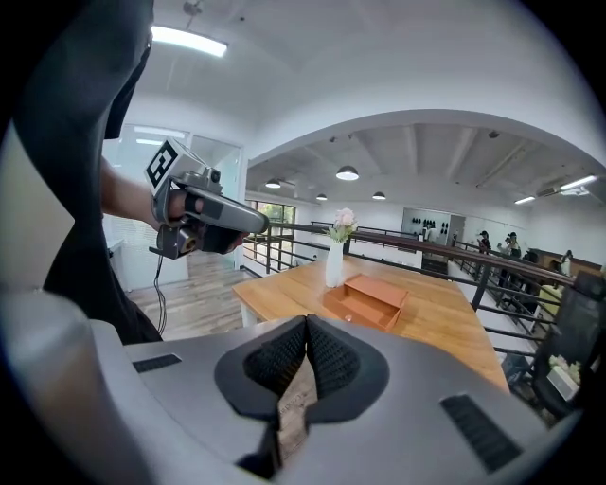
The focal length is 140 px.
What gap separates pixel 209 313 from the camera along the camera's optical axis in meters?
1.516

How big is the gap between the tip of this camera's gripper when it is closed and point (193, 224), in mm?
196

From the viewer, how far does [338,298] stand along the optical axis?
59.8 cm

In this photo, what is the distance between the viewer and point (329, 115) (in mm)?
1479

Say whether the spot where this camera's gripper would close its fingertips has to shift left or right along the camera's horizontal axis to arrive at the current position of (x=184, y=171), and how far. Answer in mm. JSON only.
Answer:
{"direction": "left", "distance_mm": 154}

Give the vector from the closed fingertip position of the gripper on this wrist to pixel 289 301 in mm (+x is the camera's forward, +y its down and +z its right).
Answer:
(482, 196, -63)

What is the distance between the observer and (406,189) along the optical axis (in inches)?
183.23

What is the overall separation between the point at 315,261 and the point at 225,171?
3.044 meters

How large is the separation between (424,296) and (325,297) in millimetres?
572

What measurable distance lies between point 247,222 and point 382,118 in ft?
6.251

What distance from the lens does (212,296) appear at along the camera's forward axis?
188.8cm

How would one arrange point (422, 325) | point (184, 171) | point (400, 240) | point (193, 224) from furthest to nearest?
point (400, 240) → point (422, 325) → point (193, 224) → point (184, 171)

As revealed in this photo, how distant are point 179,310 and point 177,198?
214.5 centimetres

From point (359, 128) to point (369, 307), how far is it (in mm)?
1932

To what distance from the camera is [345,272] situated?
93.7 centimetres

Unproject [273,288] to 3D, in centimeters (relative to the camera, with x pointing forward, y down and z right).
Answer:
(68.1, 22.1, -16.0)

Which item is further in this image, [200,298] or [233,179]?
[233,179]

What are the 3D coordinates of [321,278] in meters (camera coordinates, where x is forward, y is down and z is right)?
(0.822, 0.207, 0.092)

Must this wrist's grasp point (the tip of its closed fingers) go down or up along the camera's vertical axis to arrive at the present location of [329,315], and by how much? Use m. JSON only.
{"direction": "down", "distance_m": 0.224}

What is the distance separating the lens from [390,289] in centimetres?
54.7

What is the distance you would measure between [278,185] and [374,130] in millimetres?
3623

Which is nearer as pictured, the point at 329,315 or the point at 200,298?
the point at 329,315

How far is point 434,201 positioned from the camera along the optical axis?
165.90 inches

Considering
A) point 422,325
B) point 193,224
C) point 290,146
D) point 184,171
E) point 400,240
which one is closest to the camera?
point 184,171

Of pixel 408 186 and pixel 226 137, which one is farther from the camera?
pixel 408 186

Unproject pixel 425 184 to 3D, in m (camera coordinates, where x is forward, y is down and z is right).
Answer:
(4.210, -2.225, 4.481)

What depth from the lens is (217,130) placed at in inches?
79.84
